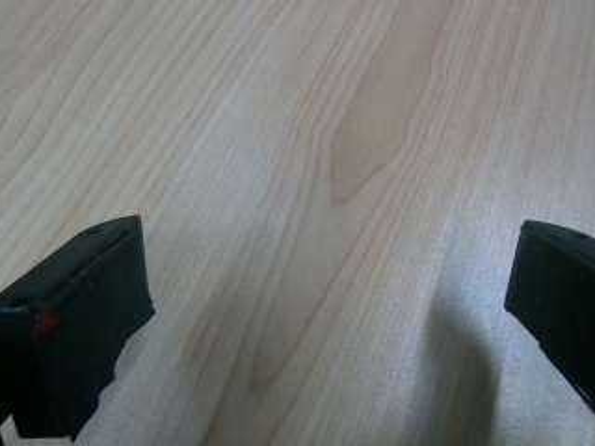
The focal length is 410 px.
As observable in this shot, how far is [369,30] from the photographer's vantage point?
0.534 ft

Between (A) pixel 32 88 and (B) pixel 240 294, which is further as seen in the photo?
(A) pixel 32 88

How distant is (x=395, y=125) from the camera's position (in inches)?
5.57

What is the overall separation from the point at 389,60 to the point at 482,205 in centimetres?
6.7

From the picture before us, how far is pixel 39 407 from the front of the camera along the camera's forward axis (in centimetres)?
6.1

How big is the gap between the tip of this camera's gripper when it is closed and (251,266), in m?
0.023

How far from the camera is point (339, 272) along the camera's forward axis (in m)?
0.119

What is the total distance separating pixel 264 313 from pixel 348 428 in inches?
1.44

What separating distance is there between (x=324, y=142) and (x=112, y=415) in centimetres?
10.4

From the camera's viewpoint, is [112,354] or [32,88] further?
[32,88]

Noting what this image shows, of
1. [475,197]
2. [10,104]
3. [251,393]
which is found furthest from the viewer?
[10,104]

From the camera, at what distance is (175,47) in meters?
0.164

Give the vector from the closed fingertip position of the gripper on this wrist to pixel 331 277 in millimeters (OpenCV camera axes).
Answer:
(3, 8, 5)

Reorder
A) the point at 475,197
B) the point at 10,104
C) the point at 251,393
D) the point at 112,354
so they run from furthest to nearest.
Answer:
the point at 10,104
the point at 475,197
the point at 251,393
the point at 112,354

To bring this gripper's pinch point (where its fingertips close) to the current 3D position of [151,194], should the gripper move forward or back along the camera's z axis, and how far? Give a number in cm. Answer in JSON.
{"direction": "forward", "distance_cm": 2.0}

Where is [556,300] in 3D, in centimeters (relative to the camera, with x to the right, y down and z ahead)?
(5.0, 1.5, 7.8)

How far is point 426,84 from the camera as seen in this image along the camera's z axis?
0.149 metres

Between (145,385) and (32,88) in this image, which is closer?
(145,385)

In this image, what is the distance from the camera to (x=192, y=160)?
0.139m

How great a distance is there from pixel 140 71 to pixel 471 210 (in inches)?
5.24

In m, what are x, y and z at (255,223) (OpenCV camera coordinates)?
(-0.013, 0.000, 0.127)

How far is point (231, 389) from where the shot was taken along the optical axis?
0.106m

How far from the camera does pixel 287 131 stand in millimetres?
142

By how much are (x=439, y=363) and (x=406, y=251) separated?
0.032 metres

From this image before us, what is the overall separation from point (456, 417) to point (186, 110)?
5.12 inches

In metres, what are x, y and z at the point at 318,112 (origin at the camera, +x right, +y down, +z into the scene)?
(0.008, -0.040, 0.145)

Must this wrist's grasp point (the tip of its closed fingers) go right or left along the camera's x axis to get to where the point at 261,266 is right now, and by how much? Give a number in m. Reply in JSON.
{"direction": "left", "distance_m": 0.018}
